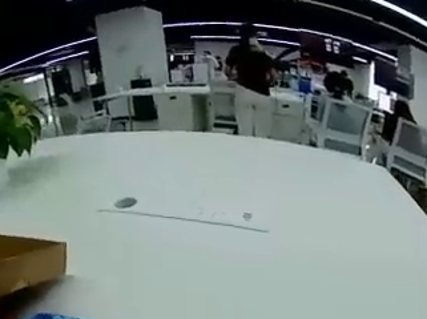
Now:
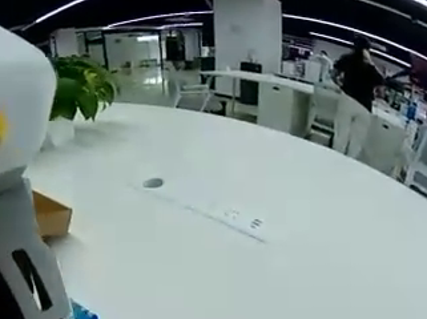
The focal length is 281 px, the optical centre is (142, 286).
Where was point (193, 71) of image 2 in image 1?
[84, 100]
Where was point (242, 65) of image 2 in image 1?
[133, 84]
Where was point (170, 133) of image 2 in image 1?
[108, 155]
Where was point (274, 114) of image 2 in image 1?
[176, 123]
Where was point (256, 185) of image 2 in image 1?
[221, 183]
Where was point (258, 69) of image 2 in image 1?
[148, 84]
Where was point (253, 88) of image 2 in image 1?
[149, 103]
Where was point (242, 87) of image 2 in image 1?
[136, 104]
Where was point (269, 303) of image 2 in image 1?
[301, 280]
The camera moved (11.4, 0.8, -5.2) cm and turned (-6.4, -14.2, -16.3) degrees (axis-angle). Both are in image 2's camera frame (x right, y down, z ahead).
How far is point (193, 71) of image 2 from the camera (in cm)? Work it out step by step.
In image 1: (84, 100)
Lens distortion: too large to triangulate
Depth by eye ≈ 428.5 cm
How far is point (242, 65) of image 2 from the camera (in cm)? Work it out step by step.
In image 1: (133, 84)
Lens distortion: too large to triangulate
Depth by eye ≈ 365.9 cm
